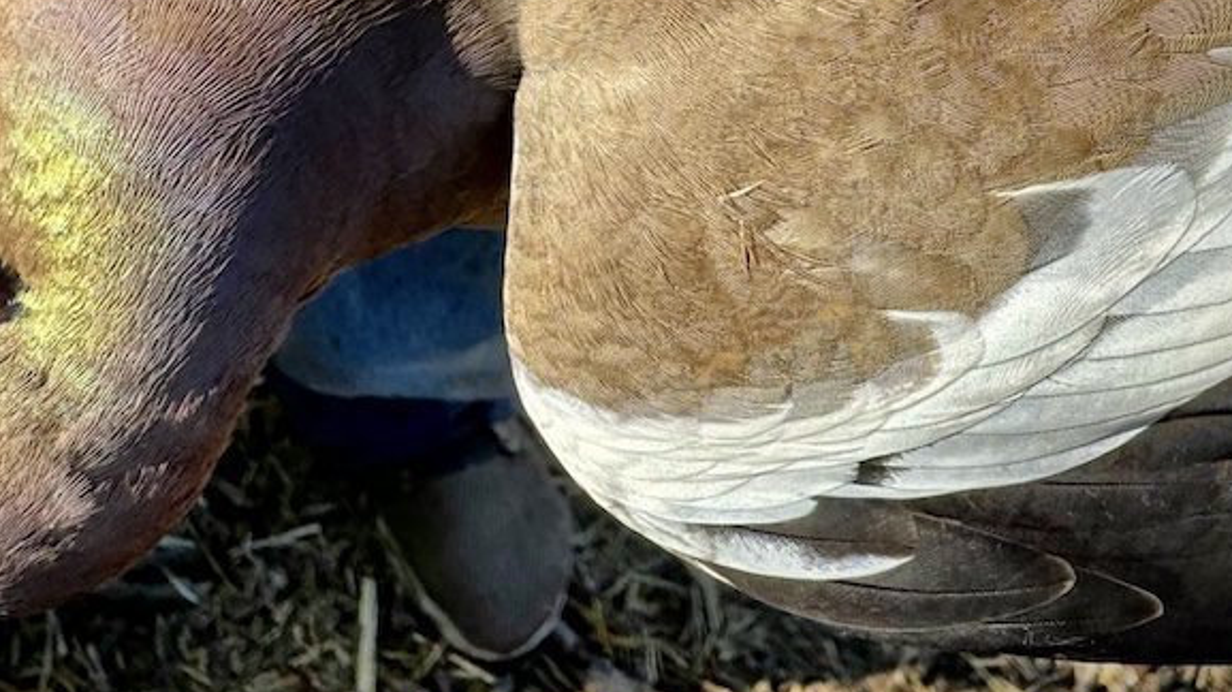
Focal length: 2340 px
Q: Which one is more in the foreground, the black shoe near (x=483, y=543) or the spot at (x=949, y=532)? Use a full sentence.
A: Comparing how far the black shoe near (x=483, y=543) and the spot at (x=949, y=532) are from the camera, the nearer is the spot at (x=949, y=532).
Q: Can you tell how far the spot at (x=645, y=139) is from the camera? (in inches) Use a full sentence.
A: The z-distance from the camera to the spot at (x=645, y=139) is 28 in.
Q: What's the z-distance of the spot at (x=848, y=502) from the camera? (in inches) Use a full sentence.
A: Seen from the camera, the spot at (x=848, y=502) lies at a depth of 29 in.
